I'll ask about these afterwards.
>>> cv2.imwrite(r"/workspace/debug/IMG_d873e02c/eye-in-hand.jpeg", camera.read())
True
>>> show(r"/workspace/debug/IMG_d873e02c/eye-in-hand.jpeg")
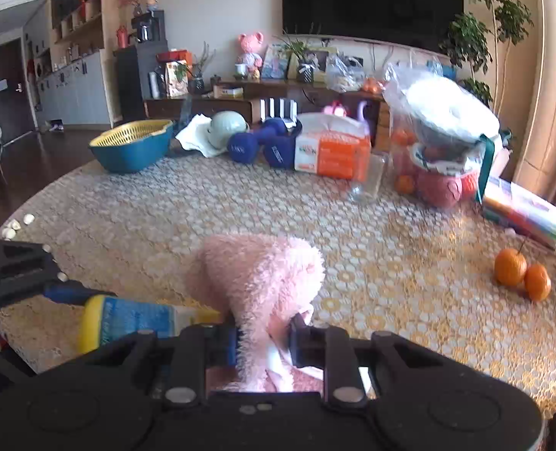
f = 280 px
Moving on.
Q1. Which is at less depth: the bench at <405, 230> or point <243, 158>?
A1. the bench at <405, 230>

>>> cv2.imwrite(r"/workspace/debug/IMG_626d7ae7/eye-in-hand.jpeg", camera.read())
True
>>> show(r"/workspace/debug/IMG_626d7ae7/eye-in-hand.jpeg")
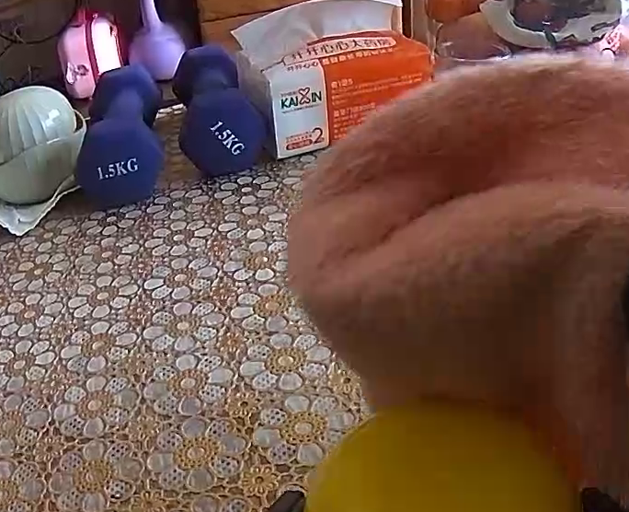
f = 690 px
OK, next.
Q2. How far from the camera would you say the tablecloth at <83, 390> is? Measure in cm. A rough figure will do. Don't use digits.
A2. thirty-four centimetres

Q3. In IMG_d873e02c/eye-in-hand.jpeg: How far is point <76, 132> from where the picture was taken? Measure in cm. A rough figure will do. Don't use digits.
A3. three hundred four centimetres

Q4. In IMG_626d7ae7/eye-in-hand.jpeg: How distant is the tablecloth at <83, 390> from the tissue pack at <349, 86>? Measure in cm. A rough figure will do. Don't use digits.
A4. twenty-nine centimetres

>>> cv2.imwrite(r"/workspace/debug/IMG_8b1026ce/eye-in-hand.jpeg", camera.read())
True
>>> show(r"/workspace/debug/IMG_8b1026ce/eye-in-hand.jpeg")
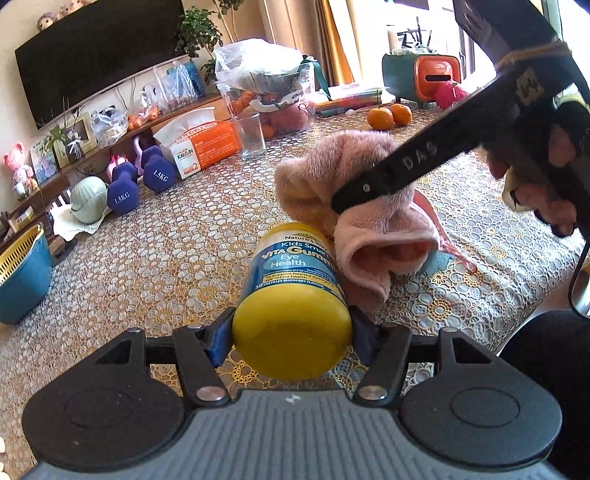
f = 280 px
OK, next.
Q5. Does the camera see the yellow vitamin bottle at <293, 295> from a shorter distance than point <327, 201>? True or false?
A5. true

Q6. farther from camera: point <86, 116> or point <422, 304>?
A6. point <86, 116>

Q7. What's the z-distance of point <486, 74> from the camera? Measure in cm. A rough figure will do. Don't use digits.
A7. one hundred eighty-eight centimetres

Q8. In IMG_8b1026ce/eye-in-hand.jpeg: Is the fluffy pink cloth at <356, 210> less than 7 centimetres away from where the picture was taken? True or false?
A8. false

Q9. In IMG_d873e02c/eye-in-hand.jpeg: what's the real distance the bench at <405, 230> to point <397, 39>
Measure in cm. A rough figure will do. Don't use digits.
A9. one hundred sixty-five centimetres

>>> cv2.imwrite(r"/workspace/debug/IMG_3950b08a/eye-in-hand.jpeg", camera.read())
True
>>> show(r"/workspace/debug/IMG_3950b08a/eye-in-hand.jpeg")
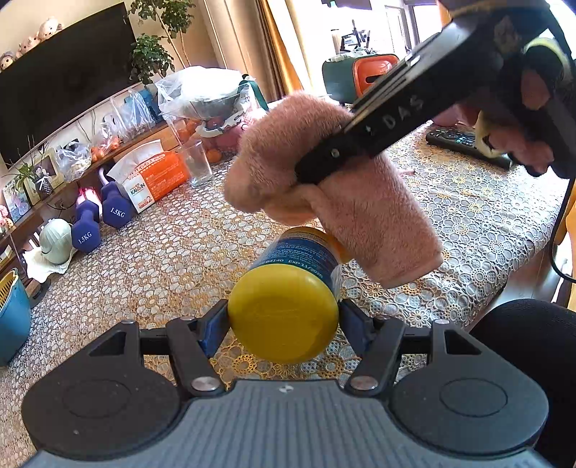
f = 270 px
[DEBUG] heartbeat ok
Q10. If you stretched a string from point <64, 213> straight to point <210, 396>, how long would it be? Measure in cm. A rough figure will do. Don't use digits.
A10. two hundred ten centimetres

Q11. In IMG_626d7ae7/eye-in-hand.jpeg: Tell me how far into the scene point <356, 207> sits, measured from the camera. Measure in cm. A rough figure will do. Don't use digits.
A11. fourteen centimetres

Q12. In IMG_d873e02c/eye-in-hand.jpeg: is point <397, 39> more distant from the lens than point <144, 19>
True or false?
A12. false

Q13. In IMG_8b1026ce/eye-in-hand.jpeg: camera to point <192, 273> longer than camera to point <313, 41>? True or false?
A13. false

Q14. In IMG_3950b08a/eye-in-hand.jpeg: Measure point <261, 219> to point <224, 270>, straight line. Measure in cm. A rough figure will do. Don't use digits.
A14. nine centimetres

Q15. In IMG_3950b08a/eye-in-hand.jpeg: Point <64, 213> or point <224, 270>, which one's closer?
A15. point <224, 270>

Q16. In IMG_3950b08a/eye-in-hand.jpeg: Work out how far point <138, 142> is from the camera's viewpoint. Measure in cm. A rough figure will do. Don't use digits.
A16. one hundred thirty-nine centimetres

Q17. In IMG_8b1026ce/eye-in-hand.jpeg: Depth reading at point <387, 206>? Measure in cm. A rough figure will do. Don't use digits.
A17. sixteen centimetres

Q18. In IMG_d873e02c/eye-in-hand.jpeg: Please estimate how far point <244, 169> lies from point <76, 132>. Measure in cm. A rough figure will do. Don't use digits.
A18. three hundred eighty-five centimetres

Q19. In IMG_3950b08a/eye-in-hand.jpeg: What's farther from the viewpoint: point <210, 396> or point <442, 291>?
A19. point <442, 291>

